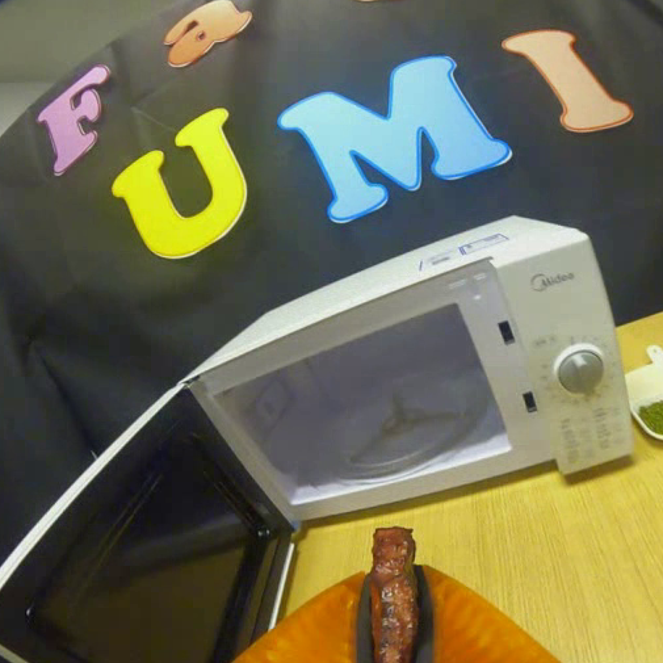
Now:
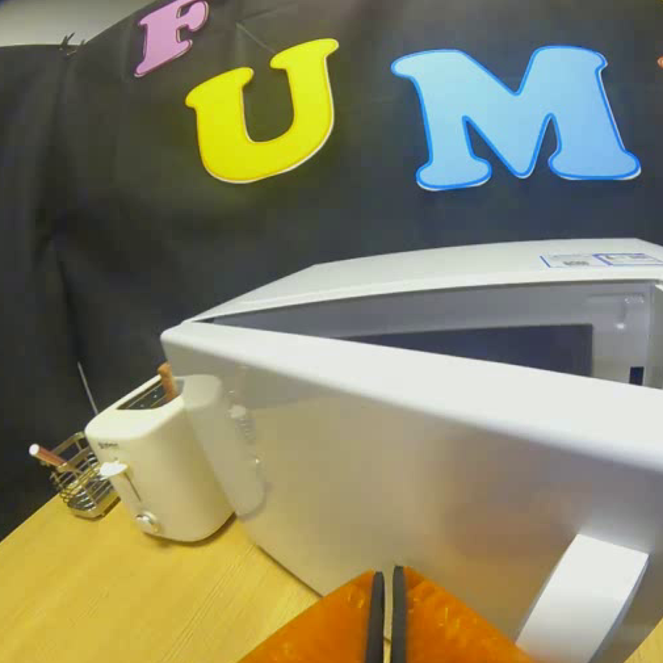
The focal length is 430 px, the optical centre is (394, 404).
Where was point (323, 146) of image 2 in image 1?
[244, 208]
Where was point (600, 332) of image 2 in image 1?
[465, 306]
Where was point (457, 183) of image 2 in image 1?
[363, 210]
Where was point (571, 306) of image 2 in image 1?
[439, 294]
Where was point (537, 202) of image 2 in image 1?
[431, 208]
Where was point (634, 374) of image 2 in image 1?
[503, 328]
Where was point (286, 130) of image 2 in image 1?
[209, 201]
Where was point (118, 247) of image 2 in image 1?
[97, 335]
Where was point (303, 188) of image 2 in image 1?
[240, 249]
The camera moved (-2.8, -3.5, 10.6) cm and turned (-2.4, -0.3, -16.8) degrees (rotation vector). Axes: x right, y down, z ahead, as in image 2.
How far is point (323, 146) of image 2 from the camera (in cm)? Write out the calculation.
Same point in image 1: (244, 208)
Lens distortion: too large to triangulate
Depth ≈ 55.9 cm
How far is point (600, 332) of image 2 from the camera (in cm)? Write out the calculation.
Same point in image 1: (465, 306)
Lens distortion: too large to triangulate
Depth ≈ 20.2 cm
